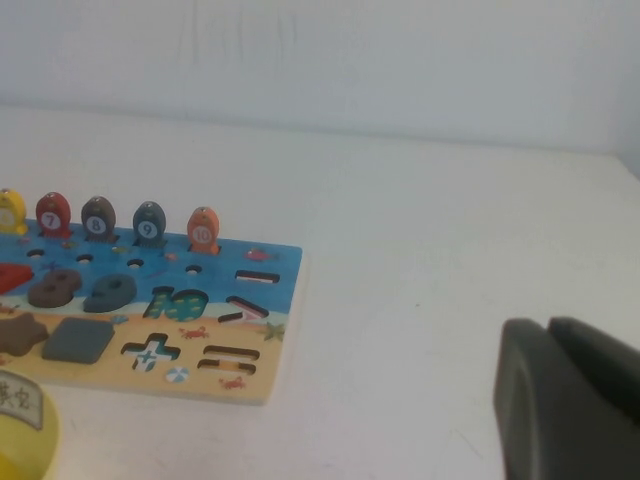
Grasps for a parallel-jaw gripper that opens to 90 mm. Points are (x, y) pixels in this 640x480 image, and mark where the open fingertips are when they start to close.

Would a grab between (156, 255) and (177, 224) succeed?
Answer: Yes

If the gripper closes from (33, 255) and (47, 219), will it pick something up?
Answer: No

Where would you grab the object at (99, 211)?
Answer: [[92, 250], [121, 216]]

